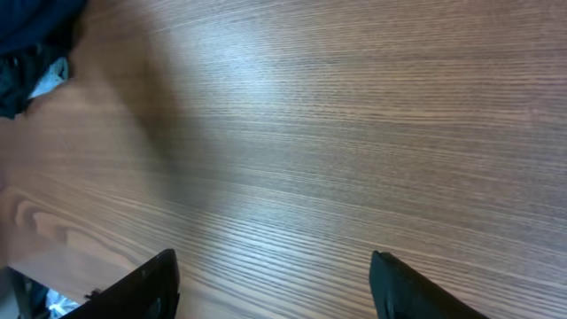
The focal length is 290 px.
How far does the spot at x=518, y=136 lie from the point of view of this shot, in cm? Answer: The camera is 21.6 cm from the spot at x=518, y=136.
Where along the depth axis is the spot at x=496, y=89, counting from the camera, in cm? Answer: Somewhere near 21.6 cm.
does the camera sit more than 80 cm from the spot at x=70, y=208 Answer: No.
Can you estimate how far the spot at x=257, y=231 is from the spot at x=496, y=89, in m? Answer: Best guess: 0.272 m.
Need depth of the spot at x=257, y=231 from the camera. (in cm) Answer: I'd estimate 34.6 cm.
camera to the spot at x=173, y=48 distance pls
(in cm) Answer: Somewhere near 34.9 cm.
